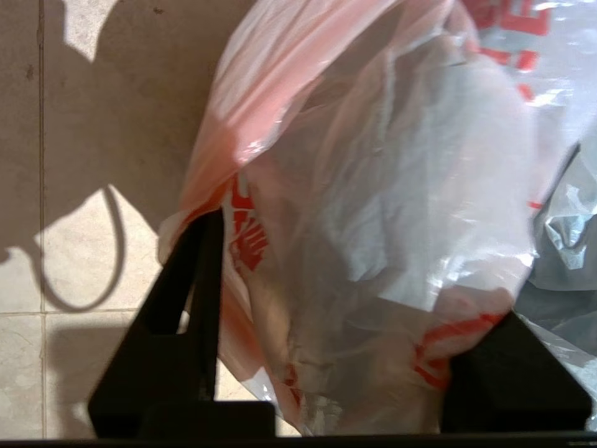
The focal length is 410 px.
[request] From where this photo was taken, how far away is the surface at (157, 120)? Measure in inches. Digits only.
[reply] 12.6
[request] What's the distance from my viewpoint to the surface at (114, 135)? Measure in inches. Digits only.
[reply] 12.2
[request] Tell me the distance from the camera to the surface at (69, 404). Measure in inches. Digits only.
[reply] 14.5
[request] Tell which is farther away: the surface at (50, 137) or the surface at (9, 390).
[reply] surface at (9, 390)
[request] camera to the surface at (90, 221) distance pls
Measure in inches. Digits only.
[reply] 12.8
